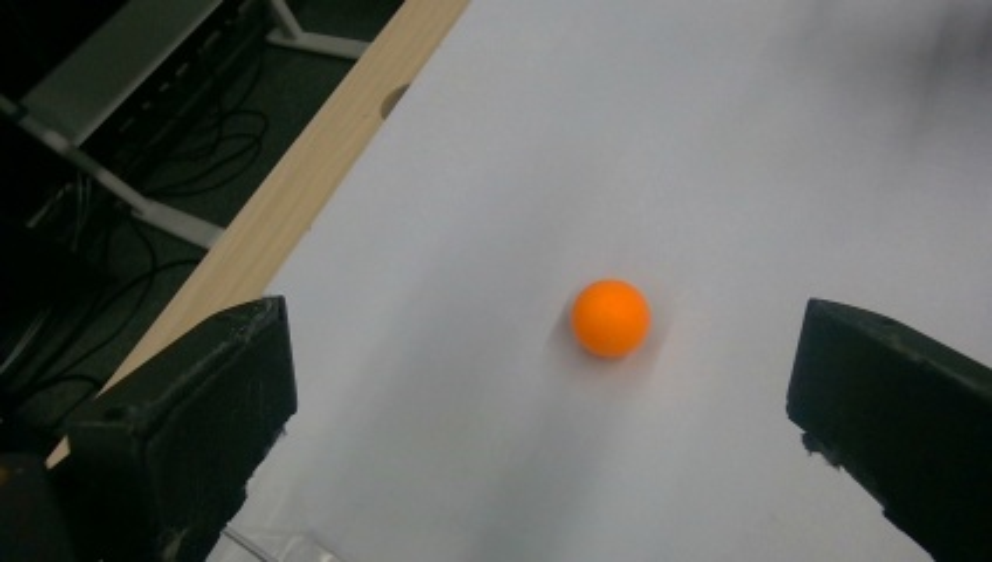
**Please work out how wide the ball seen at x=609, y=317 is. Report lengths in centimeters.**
4.1 cm

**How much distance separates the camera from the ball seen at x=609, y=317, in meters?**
0.253 m

